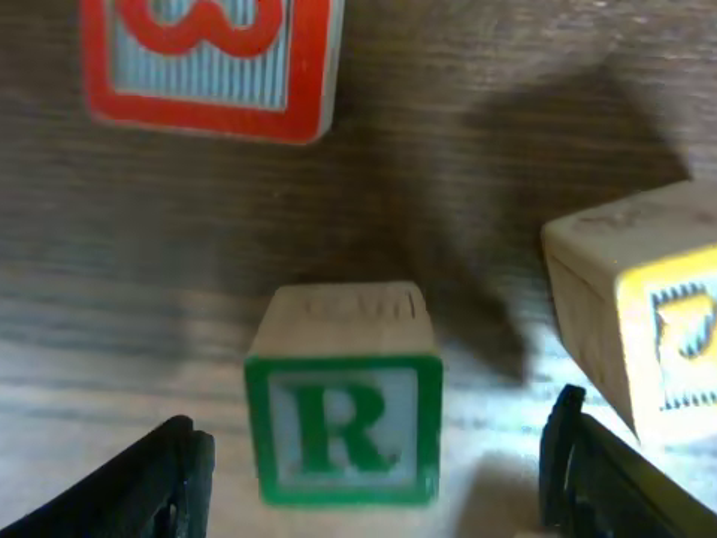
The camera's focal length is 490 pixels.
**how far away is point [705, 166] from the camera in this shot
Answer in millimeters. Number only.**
95

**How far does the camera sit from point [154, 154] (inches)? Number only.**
3.7

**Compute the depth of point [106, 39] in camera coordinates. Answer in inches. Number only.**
2.4

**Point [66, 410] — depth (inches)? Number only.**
4.4

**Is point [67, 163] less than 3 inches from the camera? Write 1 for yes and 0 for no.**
0

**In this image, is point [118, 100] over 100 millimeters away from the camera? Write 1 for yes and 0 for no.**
0

